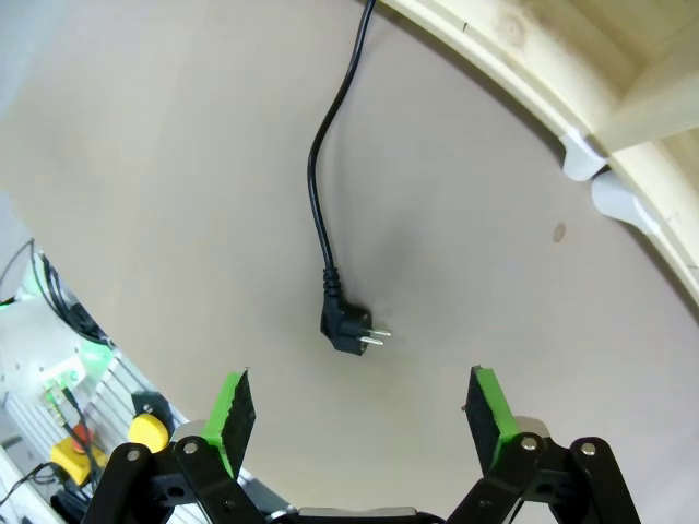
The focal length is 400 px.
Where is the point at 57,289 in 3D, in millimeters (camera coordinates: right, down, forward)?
(-449, 30, 489)

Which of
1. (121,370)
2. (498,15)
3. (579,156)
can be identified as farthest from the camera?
(121,370)

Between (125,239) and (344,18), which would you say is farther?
(125,239)

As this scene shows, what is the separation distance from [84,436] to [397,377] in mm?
520

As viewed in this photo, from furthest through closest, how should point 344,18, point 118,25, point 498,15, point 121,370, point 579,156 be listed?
point 121,370, point 118,25, point 344,18, point 579,156, point 498,15

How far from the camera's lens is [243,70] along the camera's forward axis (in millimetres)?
314

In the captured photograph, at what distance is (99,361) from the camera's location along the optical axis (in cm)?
51.1

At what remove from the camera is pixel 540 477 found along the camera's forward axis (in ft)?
0.275

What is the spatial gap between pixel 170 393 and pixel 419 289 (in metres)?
0.259

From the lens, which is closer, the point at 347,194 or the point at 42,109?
the point at 347,194

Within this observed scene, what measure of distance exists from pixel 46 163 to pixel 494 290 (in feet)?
1.609

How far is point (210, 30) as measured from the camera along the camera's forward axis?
1.029 ft

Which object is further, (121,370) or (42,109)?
(121,370)

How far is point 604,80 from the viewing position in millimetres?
214

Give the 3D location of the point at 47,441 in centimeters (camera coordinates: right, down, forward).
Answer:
(-62.0, 35.1, 58.2)

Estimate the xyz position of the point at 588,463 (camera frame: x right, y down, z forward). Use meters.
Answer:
(0.060, 0.048, 0.078)

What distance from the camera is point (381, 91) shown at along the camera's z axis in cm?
30.1

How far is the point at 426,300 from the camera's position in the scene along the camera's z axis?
0.314 metres

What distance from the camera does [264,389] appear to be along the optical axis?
0.338 metres

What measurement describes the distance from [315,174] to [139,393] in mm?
429

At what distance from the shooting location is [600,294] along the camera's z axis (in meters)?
0.294

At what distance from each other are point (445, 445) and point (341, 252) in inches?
7.68

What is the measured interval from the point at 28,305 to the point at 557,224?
0.700m
